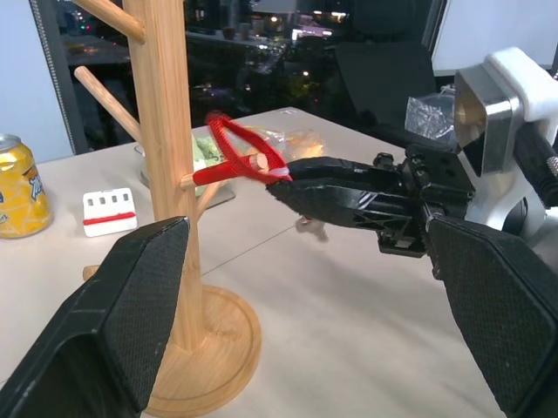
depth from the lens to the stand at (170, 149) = 20.4 cm
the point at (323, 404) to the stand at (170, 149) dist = 22.1 cm
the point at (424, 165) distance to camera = 17.4 cm
